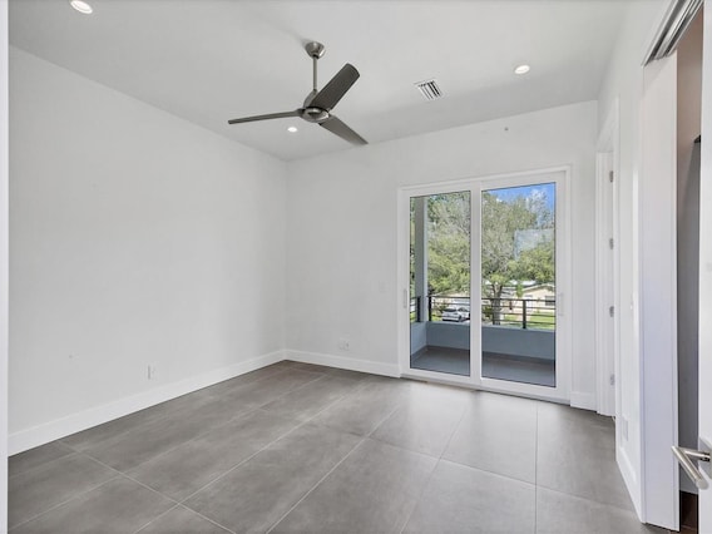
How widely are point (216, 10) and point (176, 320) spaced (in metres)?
2.81

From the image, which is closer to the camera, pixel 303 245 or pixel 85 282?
pixel 85 282

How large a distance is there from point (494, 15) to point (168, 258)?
3.46 metres

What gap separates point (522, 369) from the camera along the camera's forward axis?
3980 millimetres

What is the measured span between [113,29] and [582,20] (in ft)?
10.2

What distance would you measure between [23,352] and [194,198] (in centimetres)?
203

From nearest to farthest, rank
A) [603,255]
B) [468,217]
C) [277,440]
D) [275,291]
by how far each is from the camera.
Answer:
[277,440] → [603,255] → [468,217] → [275,291]

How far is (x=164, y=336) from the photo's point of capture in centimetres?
367

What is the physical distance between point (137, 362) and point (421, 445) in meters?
2.67

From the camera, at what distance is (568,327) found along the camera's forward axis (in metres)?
3.64

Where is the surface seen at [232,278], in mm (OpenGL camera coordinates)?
(-1523, -146, -4489)

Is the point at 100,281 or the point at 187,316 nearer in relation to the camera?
the point at 100,281

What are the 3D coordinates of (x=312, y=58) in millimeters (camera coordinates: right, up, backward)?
(-327, 1566, -2750)

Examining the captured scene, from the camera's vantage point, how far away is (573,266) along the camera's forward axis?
360 cm

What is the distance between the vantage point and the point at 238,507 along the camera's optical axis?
208 cm

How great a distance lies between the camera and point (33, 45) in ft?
8.48

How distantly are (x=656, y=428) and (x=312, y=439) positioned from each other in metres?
2.18

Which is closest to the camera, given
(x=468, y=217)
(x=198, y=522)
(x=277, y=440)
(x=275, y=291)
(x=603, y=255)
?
(x=198, y=522)

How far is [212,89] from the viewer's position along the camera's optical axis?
3.24 metres

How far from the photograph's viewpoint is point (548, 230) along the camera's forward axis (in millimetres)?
3782

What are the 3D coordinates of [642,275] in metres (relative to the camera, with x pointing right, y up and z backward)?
(1.51, -0.04, -1.97)

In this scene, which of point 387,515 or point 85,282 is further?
point 85,282

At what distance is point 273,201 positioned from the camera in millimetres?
5148
